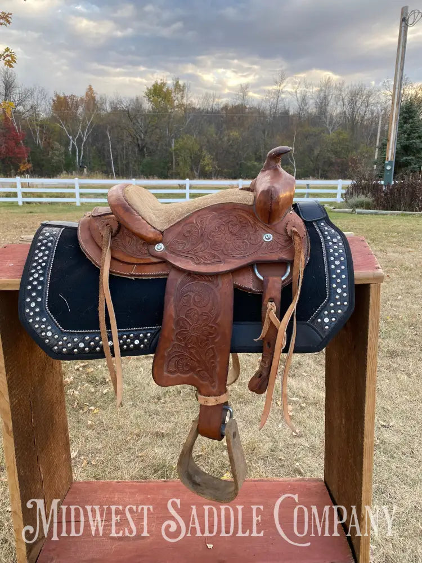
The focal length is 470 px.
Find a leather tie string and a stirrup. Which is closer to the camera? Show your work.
Leather tie string: at (283, 337), depth ~ 95.5 cm
Stirrup: at (206, 479), depth ~ 107.5 cm
Depths: 95.5 < 107.5
Closer: leather tie string
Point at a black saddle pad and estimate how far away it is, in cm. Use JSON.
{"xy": [143, 300], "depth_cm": 101.3}
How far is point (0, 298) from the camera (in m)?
1.04
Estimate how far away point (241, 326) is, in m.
1.02
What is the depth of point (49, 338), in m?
0.96
